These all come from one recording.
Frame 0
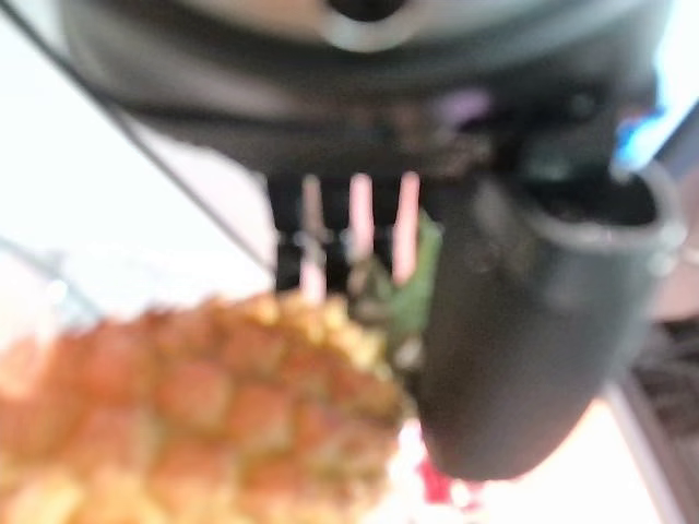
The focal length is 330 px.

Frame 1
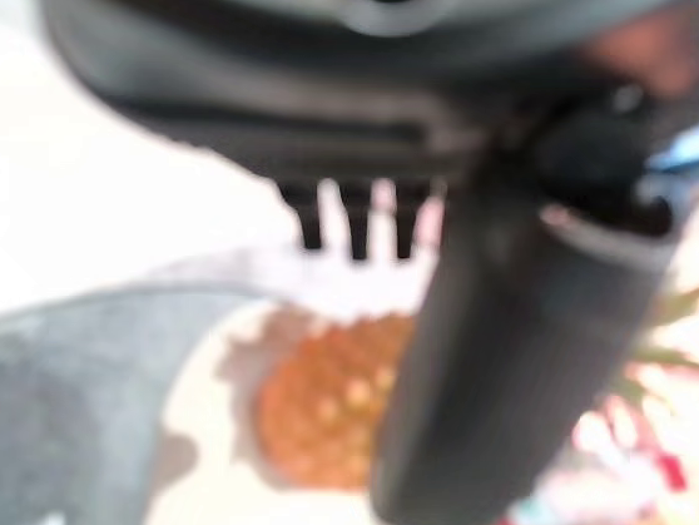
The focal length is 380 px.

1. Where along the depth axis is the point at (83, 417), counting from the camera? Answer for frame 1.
Around 13.4 centimetres.
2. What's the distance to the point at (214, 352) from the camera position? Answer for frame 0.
Around 9.1 centimetres.
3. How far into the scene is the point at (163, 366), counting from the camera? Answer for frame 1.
Around 15.9 centimetres.
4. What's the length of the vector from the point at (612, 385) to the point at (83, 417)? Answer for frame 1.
Around 15.8 centimetres.
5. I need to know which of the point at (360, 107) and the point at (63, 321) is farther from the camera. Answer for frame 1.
The point at (63, 321).
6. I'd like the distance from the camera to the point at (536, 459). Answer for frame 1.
Around 7.2 centimetres.
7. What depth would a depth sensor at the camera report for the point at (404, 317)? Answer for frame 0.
Around 14.8 centimetres.
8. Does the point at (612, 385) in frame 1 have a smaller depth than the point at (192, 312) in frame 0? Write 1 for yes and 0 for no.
1
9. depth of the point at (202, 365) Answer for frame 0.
Around 8.6 centimetres.
